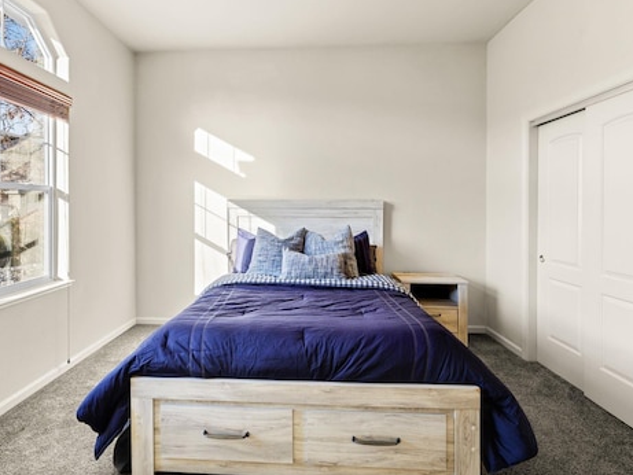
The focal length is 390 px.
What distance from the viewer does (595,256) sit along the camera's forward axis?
2649mm

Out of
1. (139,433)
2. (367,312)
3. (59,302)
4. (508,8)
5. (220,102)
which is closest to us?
(139,433)

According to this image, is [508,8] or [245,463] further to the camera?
[508,8]

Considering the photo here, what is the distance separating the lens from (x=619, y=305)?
245 cm

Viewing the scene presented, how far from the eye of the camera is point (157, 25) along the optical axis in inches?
129

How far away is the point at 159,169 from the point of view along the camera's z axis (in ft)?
12.8

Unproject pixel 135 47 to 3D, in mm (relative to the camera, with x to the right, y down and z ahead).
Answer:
(-1831, -1917, 3698)

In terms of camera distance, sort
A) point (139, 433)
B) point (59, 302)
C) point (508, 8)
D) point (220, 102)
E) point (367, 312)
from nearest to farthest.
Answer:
point (139, 433) < point (367, 312) < point (59, 302) < point (508, 8) < point (220, 102)

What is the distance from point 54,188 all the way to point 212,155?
1.54m

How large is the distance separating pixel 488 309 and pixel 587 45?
2376 millimetres

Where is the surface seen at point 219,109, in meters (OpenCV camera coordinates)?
(-1.01, -1.32, 3.86)

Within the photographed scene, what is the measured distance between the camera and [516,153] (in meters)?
3.43

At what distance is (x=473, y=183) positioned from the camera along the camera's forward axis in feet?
13.0

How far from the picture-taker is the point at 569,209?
2922 mm

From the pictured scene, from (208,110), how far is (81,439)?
3025 mm

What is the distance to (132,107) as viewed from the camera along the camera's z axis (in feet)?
12.5

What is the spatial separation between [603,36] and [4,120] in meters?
3.71

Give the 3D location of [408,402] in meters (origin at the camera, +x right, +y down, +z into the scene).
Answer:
(0.38, 0.69, 1.70)

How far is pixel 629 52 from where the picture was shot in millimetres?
2261

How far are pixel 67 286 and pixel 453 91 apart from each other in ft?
12.6

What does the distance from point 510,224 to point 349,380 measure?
8.23ft

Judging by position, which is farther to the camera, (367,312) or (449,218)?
(449,218)

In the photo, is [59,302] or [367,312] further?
[59,302]
